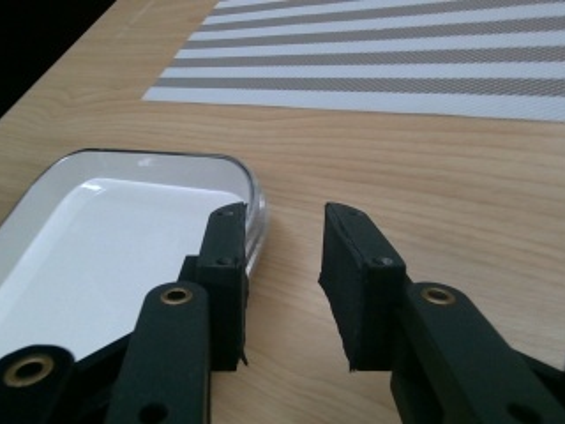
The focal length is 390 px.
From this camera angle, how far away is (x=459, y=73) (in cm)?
19.8

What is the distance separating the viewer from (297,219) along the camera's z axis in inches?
7.06

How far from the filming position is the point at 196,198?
0.198 m

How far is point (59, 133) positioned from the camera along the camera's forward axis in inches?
11.96

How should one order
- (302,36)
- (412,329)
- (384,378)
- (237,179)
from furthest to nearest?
1. (302,36)
2. (237,179)
3. (384,378)
4. (412,329)

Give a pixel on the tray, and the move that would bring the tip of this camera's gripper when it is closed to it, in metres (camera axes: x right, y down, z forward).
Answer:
[99,265], offset (-0.095, 0.022, 0.080)

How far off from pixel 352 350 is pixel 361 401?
2.40 inches

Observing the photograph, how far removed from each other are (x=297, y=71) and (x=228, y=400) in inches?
7.50

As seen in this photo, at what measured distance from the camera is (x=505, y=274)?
13.8 centimetres

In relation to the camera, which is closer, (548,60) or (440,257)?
(440,257)

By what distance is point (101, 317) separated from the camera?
0.174 m

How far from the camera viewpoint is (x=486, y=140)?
0.171m

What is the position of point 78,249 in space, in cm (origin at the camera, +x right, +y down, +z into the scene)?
(-11.3, 2.1, 20.4)

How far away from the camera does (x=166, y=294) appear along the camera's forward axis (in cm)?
6.8

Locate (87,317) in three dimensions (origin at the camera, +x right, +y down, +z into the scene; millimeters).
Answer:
(-93, 50, 177)

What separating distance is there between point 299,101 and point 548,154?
0.123m

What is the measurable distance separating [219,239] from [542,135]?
149 millimetres

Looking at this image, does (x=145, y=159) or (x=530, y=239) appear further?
(x=145, y=159)
